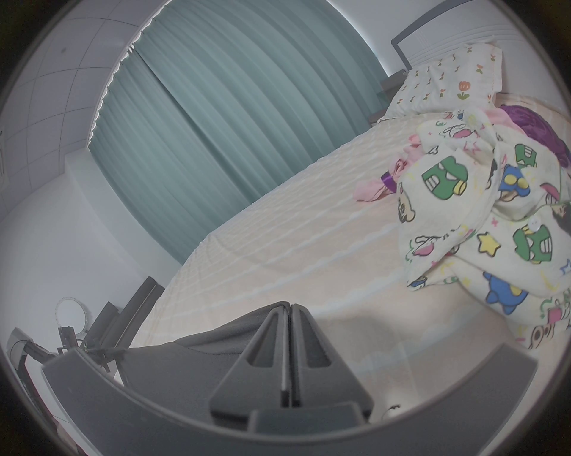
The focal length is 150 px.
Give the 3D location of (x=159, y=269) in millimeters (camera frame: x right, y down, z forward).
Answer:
(-1828, 610, 1810)

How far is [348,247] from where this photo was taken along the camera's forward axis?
229 millimetres

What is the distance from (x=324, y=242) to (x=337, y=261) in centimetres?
6.1

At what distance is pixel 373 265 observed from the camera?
176mm

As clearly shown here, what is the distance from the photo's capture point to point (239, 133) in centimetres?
115.1

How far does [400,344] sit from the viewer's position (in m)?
0.10

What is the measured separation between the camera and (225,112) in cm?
105.7

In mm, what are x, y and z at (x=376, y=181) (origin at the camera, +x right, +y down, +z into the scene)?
(171, -87, 259)

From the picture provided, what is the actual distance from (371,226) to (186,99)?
170.0 centimetres

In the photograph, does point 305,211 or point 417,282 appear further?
point 305,211

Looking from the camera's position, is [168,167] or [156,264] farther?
[156,264]

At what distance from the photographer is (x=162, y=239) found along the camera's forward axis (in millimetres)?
1882

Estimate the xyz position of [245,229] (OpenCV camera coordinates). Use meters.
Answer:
(-0.176, 0.007, 0.674)

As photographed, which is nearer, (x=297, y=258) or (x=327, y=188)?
(x=297, y=258)

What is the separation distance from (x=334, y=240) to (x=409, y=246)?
5.41 inches

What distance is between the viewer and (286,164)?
50.13 inches

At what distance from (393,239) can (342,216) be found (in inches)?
5.10

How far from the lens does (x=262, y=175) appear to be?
133.6cm

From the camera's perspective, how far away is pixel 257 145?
120.5 centimetres

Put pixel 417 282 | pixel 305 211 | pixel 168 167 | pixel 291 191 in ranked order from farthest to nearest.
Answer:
pixel 168 167, pixel 291 191, pixel 305 211, pixel 417 282

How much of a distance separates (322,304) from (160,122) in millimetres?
1928

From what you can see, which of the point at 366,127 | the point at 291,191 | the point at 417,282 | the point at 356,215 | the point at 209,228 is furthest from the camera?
the point at 209,228

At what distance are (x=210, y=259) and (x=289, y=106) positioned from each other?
3.984ft
